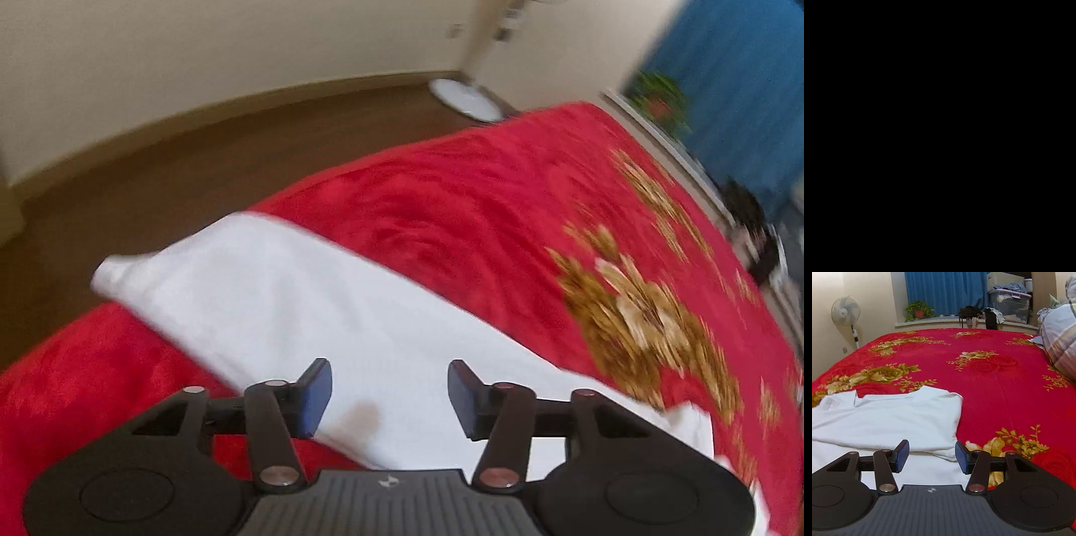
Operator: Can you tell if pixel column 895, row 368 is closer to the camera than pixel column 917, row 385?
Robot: No
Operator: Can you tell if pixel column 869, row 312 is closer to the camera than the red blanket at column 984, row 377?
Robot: No
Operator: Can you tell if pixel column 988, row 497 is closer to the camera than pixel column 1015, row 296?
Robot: Yes
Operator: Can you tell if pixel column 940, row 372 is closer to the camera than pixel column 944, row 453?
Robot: No
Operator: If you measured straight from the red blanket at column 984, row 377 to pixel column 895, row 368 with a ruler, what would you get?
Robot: 37.9 cm or so.
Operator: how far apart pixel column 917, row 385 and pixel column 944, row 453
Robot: Estimated: 28.9 cm.
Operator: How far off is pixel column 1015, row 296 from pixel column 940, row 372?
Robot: Looks like 182.6 cm.
